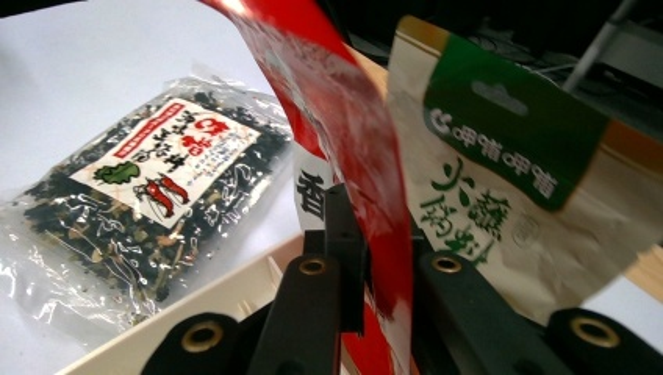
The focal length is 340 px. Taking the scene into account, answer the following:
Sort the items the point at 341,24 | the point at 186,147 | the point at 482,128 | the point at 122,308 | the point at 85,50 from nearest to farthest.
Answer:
the point at 482,128
the point at 122,308
the point at 186,147
the point at 85,50
the point at 341,24

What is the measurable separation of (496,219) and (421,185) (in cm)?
4.4

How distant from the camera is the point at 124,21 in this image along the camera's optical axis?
1.553 feet

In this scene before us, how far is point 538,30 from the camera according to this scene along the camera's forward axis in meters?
1.73

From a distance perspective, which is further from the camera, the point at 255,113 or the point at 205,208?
the point at 255,113

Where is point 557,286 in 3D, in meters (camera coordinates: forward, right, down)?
(0.138, 0.092, 0.040)

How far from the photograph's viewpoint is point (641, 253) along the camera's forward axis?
10.5 centimetres

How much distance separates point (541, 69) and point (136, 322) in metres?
1.99

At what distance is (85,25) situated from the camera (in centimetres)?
46.0

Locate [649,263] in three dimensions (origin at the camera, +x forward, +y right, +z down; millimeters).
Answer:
(294, 277, 66)

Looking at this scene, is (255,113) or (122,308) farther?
(255,113)

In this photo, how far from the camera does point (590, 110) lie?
0.10 meters

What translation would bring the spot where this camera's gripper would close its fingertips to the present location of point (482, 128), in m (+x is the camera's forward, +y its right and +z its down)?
(0.027, 0.054, -0.031)

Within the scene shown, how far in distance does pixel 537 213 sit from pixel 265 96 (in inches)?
11.66

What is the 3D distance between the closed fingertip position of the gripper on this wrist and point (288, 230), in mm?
174

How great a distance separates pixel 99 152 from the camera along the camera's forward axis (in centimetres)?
28.9

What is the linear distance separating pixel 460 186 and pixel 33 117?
0.41 m

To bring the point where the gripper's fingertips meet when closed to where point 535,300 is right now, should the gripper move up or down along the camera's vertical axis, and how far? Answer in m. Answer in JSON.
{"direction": "down", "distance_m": 0.043}

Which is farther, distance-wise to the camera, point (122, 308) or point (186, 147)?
point (186, 147)

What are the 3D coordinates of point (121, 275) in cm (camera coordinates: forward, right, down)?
(22.7, -14.1, 5.9)

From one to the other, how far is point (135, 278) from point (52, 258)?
6.4 cm

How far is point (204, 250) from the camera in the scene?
0.804 ft

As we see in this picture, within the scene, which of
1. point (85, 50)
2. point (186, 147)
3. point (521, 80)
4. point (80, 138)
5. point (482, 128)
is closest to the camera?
point (521, 80)

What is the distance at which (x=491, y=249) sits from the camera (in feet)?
0.53

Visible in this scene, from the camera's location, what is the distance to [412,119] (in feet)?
0.57

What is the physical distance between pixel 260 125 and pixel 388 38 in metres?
1.49

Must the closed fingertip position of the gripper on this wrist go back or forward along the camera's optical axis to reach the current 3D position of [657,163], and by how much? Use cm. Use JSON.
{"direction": "back", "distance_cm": 2.4}
